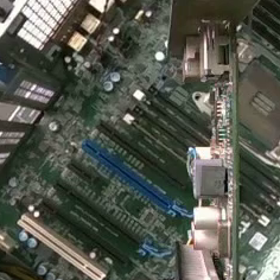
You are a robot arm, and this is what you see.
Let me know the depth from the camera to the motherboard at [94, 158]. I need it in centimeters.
About 39.9 cm
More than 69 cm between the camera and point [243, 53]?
No
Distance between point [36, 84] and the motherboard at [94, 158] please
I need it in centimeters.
About 9.0 cm
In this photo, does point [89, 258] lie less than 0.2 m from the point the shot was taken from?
No
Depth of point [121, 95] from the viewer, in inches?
About 15.7 in
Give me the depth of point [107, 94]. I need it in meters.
About 0.399 m
